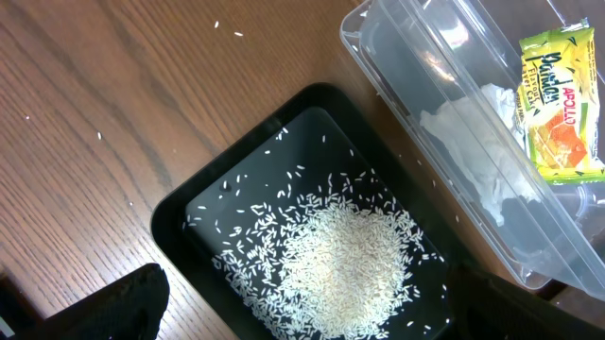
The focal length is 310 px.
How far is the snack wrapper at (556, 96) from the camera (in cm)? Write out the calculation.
Actual size ~ 13.0 cm
Endpoints: (551, 30), (563, 183)
Size in pixels = sqrt((563 - 551)**2 + (183 - 30)**2) = 153 px
Distance from the camera = focal length * actual size / size in pixels = 310 * 13.0 / 153 = 26.3 cm
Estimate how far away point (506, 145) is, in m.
0.20
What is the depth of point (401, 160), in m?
0.30
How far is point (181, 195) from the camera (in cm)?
25.4
